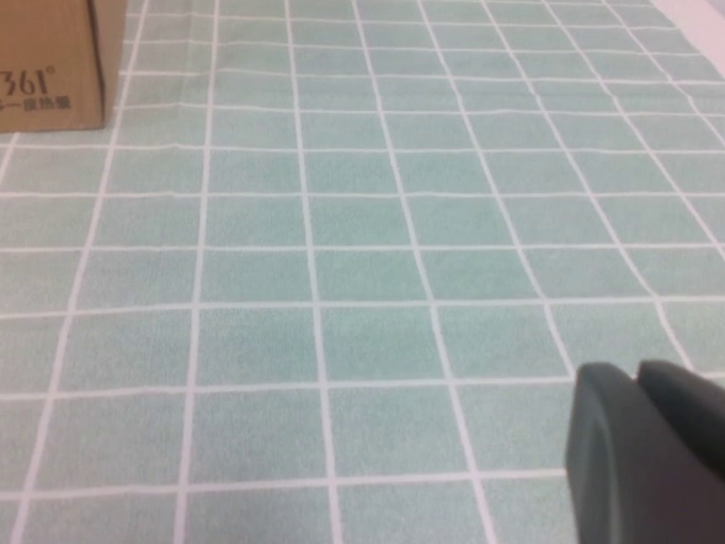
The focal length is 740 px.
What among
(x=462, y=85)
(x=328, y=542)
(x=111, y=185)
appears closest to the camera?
(x=328, y=542)

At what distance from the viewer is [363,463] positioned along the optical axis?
0.258m

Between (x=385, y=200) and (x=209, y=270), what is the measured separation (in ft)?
0.318

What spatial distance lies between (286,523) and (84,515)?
0.210 ft

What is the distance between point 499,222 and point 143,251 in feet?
0.548

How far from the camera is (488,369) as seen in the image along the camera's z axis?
11.56 inches

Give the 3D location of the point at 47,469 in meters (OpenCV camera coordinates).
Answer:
(-0.105, 0.066, 0.248)

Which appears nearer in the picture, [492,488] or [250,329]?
[492,488]

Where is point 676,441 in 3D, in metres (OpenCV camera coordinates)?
(0.037, 0.020, 0.088)

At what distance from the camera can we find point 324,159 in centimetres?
39.2

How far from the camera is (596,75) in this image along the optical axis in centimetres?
48.1

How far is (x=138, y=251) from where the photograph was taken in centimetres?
32.9

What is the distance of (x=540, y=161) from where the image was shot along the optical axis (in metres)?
0.404

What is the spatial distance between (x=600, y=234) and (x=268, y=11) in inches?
11.11

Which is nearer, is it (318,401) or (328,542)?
(328,542)

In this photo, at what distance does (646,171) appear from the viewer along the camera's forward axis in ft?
1.329

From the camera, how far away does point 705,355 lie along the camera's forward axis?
309 millimetres

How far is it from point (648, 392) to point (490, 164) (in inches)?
12.06

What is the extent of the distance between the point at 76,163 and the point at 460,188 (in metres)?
0.193

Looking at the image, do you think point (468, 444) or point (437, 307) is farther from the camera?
point (437, 307)

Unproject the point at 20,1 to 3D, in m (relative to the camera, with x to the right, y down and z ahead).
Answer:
(-0.154, -0.122, 0.339)

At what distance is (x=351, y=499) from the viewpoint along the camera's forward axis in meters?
0.248

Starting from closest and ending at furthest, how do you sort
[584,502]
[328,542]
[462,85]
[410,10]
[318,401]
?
[584,502] → [328,542] → [318,401] → [462,85] → [410,10]
